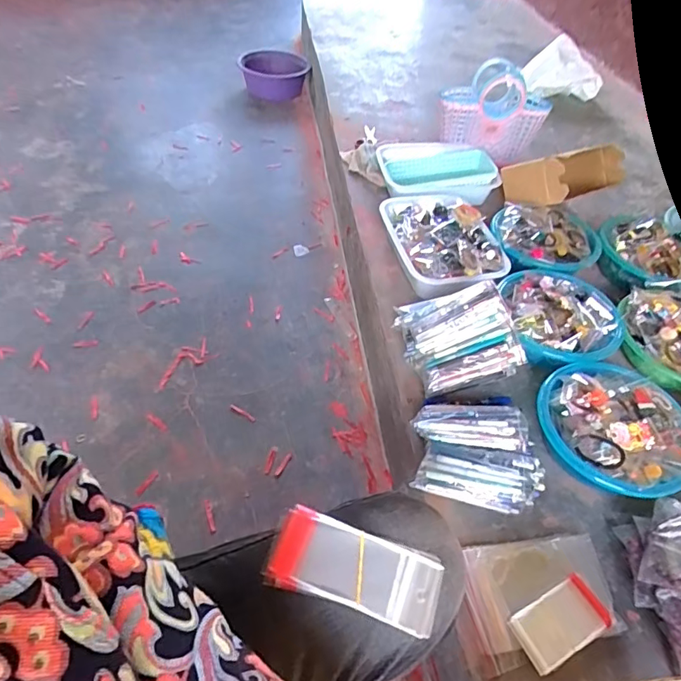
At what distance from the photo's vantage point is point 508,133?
1248 millimetres

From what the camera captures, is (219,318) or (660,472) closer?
(660,472)

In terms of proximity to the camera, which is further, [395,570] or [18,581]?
[395,570]

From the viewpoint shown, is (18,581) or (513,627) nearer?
(18,581)

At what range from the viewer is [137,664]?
24.7cm

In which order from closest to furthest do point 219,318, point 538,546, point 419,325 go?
point 538,546 < point 419,325 < point 219,318

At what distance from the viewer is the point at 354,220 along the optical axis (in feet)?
3.893

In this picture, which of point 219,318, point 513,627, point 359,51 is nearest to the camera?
point 513,627

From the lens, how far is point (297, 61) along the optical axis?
1687 millimetres

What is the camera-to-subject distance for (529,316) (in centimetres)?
84.0

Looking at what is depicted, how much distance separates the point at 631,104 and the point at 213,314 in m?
1.640

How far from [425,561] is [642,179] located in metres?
1.354

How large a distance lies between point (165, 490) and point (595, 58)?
2126mm

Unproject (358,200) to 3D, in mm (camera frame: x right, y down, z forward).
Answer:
(45, -345, 1219)

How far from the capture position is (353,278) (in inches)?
45.72

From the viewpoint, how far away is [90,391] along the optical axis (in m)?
1.011

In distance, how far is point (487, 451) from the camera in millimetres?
713

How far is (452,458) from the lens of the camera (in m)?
0.713

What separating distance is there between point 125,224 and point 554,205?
1.121 meters

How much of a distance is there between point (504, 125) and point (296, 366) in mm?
792

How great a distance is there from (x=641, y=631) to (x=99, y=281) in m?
1.284

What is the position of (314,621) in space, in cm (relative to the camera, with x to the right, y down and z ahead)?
(-1.9, 20.5, 36.1)

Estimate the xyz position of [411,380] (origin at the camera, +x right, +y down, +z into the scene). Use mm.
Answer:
(121, 68, 845)
